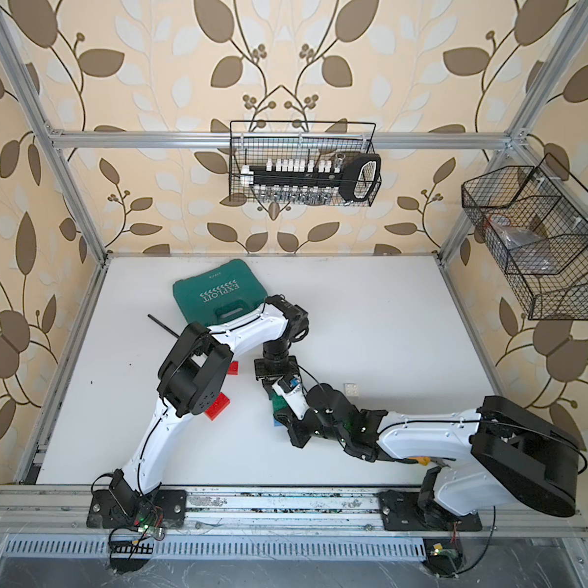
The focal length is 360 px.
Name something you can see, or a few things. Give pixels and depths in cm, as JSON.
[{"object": "black allen key", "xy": [158, 322], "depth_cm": 106.0}]
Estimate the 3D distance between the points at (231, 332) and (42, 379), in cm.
65.0
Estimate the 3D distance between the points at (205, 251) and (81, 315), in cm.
44.9
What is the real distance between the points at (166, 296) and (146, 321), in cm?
9.6
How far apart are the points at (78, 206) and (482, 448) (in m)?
1.131
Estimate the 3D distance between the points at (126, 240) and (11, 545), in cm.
84.5
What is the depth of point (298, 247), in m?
1.243
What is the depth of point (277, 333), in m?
0.710
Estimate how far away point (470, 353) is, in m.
1.005
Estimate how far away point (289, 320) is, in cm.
71.5
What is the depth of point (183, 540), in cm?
72.2
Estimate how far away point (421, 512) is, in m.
0.723
